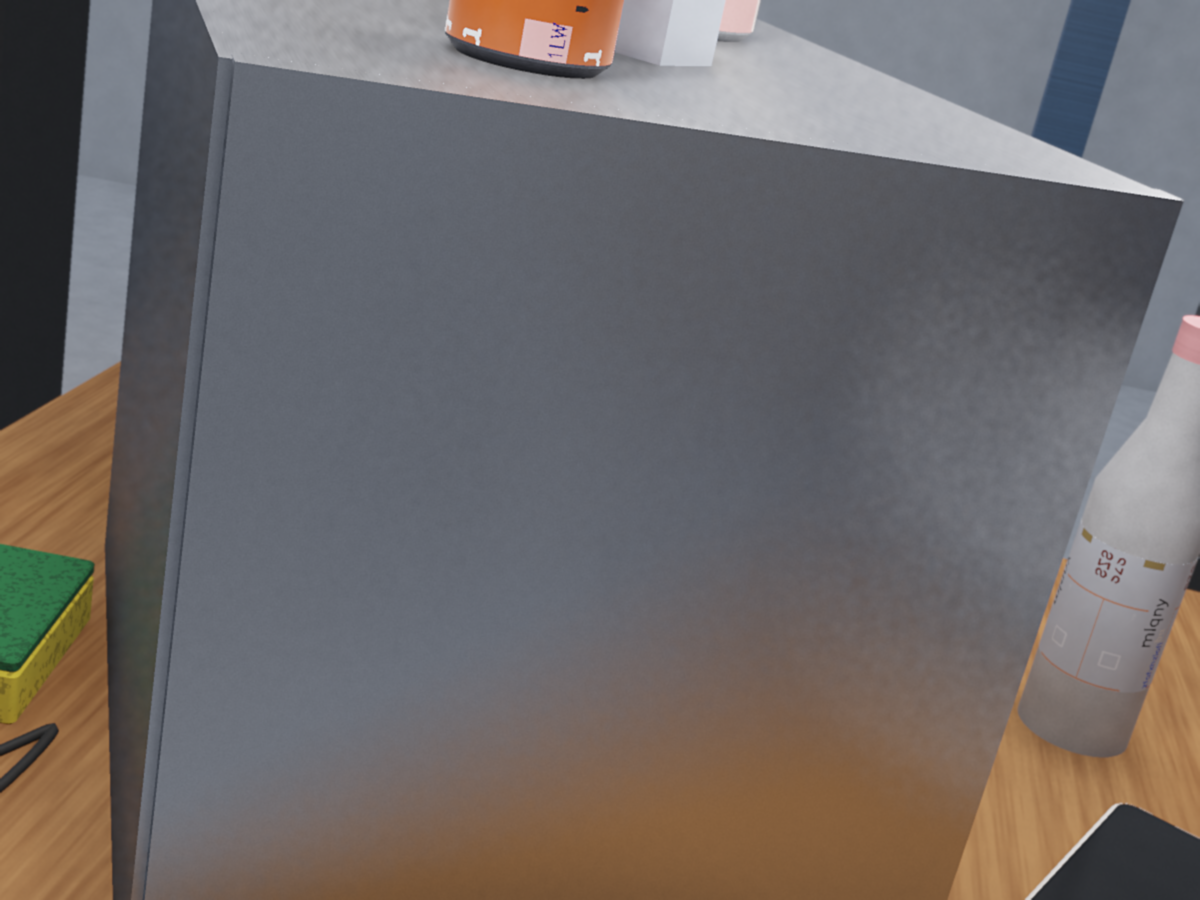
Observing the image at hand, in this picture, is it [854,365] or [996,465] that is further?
[996,465]

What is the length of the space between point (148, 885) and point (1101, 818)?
46.9 cm

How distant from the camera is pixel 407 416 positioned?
44.0cm

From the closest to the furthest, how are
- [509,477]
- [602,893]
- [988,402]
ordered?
[509,477] → [988,402] → [602,893]

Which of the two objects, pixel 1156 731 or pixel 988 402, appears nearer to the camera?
pixel 988 402

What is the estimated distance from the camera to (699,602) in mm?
495

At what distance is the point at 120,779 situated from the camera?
1.878 ft

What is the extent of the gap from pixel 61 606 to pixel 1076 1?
85.74 inches

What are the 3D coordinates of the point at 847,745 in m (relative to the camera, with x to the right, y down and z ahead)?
(0.086, 0.103, 0.538)

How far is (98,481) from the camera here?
88.8cm

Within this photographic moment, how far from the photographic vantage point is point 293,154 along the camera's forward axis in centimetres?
40.0

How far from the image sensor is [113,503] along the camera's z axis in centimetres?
75.7

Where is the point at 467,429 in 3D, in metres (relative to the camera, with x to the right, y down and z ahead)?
(-0.038, -0.006, 0.447)

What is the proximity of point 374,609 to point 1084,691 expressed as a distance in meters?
0.475

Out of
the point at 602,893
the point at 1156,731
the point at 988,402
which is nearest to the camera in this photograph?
the point at 988,402

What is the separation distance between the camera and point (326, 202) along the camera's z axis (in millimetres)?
408

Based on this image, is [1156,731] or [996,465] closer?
[996,465]

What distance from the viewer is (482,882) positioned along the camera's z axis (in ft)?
1.693

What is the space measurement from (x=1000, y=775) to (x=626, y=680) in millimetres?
352

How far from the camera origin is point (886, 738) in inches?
21.35

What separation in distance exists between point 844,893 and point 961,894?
13.5 cm

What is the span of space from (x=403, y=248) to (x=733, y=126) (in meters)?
0.105

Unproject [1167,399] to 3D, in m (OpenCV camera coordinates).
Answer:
(0.281, -0.025, 0.768)
